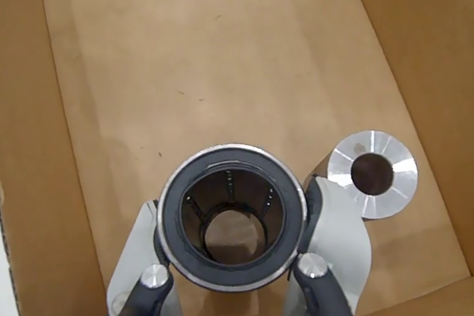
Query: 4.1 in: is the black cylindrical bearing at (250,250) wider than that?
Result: no
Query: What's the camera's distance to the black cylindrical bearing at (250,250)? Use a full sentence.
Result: The z-distance from the camera to the black cylindrical bearing at (250,250) is 16.1 cm.
